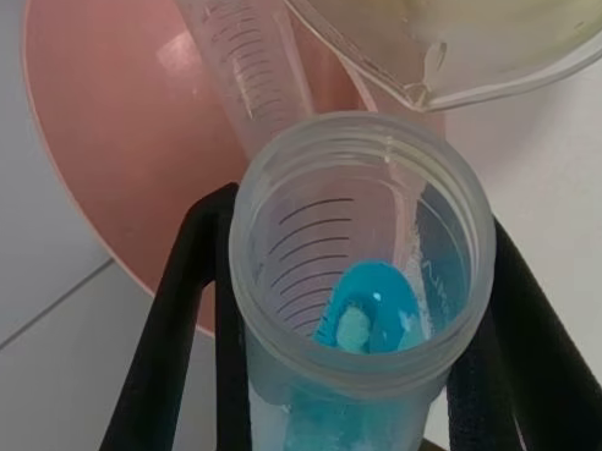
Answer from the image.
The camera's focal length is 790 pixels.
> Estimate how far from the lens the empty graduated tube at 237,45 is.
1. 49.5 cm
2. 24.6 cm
2.
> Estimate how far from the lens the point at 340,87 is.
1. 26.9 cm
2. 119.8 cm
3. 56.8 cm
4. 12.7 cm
1.
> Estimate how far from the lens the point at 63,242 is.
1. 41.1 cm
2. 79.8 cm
1.
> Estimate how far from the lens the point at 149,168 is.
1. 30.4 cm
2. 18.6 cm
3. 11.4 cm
1.
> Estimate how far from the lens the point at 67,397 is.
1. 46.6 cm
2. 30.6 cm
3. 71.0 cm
1.
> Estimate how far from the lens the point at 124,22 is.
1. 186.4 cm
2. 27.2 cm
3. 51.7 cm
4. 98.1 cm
2.
